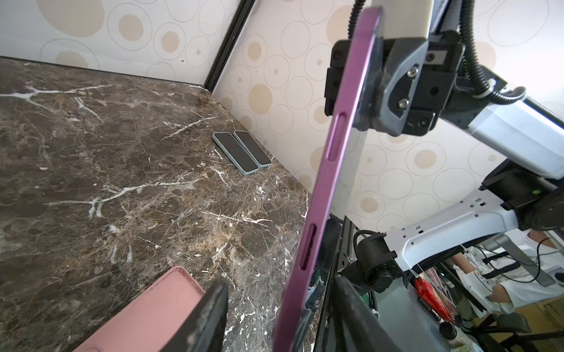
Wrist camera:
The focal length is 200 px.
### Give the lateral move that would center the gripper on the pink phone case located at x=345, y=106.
right by 2.6 centimetres

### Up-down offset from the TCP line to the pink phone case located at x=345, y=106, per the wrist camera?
up by 7.6 centimetres

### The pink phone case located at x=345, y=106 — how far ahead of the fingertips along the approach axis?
1.7 centimetres

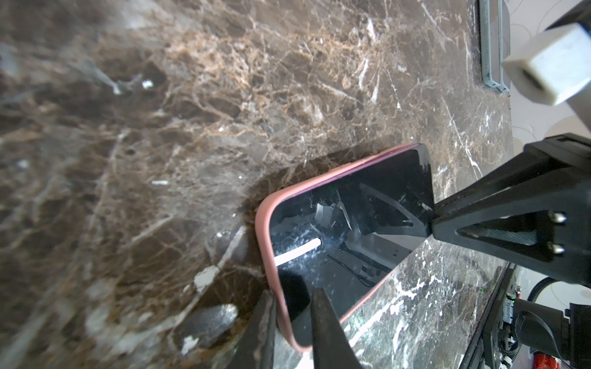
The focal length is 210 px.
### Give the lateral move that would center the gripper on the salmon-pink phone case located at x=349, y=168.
right by 3.3 centimetres

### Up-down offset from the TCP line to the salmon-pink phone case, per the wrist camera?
up by 4.3 centimetres

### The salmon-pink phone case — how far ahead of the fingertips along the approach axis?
4.5 centimetres

